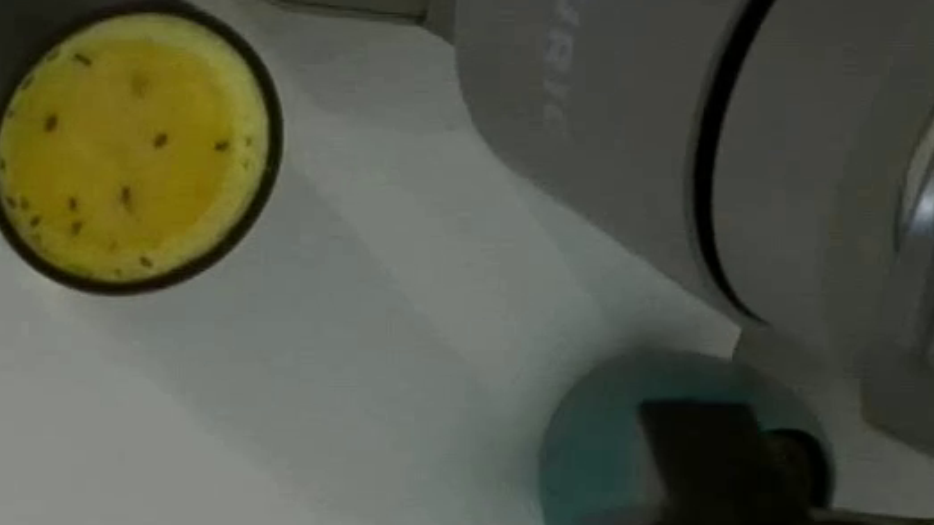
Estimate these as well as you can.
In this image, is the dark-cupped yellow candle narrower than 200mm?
Yep
